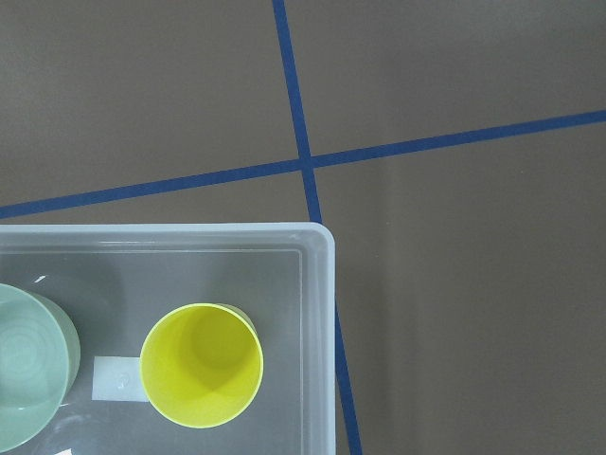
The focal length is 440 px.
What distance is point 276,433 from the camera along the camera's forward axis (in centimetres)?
35.5

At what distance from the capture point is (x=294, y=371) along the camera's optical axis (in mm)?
358

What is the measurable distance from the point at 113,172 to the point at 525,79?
359 millimetres

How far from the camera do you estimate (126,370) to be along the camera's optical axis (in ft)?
1.161

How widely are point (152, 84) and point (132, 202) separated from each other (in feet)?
0.327

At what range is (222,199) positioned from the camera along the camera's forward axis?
36.5cm

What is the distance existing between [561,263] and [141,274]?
0.351 meters

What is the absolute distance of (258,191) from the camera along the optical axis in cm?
36.6

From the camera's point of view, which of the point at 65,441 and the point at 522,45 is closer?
the point at 65,441

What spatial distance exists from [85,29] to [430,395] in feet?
1.371

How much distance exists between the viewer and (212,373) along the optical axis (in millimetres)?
345

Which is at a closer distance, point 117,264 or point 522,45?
point 117,264

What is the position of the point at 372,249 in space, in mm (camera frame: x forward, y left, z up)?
(367, -58, -16)

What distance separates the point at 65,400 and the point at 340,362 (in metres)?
0.222

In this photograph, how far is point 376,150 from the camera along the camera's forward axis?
0.372 metres

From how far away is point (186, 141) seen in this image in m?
0.366

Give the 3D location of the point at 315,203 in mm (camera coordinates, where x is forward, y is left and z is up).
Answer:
(368, -10, 22)

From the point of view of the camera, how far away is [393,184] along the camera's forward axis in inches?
14.60

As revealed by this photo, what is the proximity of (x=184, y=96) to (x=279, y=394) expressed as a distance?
0.258m

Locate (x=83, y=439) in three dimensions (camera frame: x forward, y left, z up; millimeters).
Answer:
(349, 175, -166)
